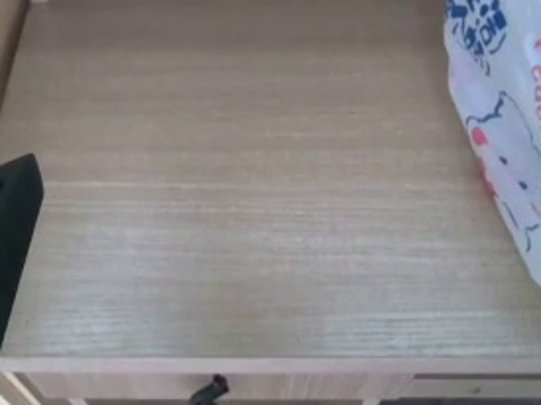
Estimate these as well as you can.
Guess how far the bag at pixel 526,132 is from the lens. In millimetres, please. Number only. 426
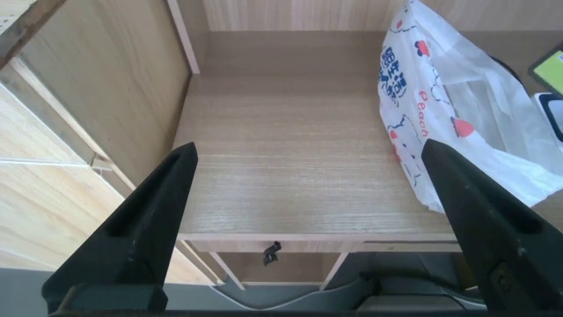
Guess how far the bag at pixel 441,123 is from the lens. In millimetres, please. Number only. 361
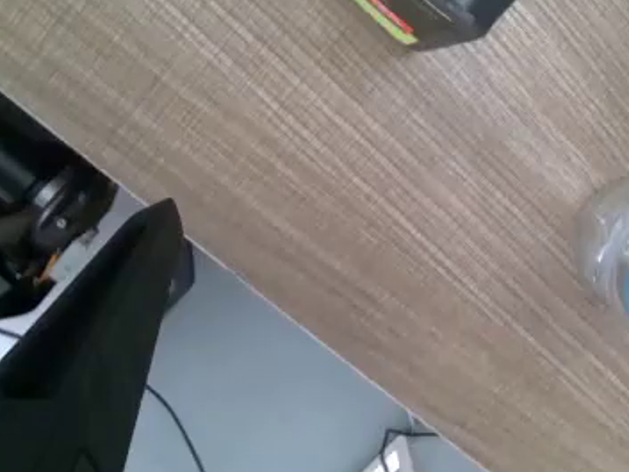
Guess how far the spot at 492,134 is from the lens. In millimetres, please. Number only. 234
